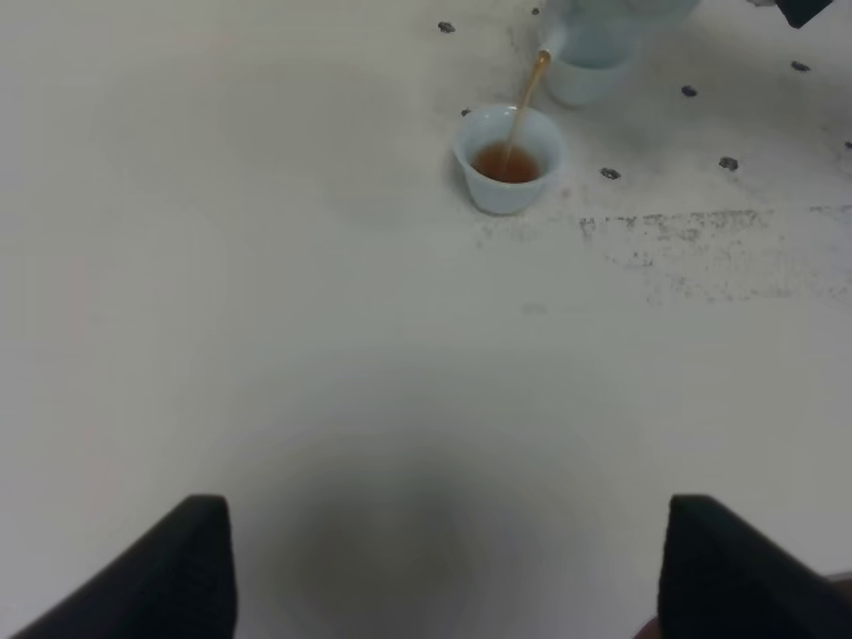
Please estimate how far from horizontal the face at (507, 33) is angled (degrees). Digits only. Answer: 0
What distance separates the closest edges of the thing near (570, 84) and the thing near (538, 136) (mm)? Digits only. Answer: 50
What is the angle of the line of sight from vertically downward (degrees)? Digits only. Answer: 33
